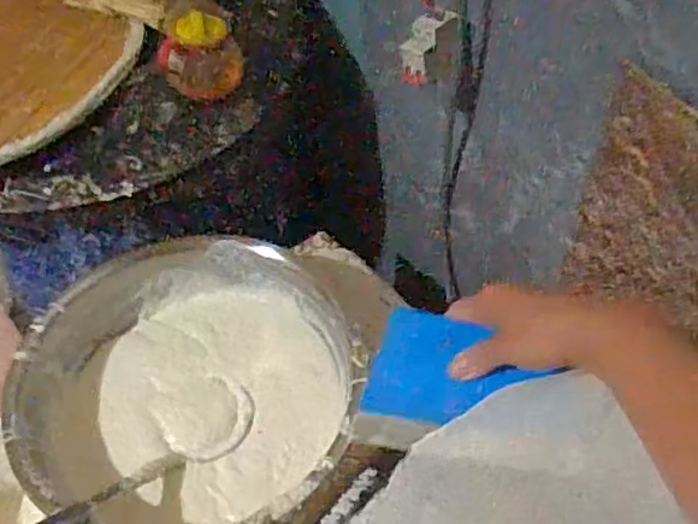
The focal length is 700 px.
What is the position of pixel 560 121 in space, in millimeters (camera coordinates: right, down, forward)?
(234, -156, 775)

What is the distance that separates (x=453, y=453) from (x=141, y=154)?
22.77 inches

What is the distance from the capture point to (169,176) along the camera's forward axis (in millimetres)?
918

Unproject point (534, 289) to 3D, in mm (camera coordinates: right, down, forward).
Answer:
(257, 39, 967)

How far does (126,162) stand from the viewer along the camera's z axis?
88.5 centimetres

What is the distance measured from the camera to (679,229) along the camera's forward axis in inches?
26.49

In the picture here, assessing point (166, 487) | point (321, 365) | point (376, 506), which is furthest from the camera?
point (321, 365)

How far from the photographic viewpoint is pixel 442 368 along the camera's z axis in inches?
21.33

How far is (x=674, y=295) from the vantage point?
73.1 centimetres

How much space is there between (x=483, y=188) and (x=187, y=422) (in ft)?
1.654

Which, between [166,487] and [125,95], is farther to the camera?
[125,95]

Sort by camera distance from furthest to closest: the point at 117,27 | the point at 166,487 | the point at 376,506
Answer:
the point at 117,27, the point at 166,487, the point at 376,506

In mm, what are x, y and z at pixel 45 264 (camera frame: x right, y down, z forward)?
(-363, 3, 840)

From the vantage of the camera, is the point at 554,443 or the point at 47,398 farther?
the point at 47,398

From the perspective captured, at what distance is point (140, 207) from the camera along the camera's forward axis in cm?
90.1

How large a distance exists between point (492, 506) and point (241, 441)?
397 mm

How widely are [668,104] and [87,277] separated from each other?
67.4 cm

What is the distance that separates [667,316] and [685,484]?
19.3 centimetres

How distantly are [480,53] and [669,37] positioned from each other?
0.902 ft

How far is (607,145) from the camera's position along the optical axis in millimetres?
723

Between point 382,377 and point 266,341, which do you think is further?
point 266,341

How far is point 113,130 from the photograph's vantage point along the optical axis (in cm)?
87.1

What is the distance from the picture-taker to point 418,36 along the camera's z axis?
80.3 centimetres
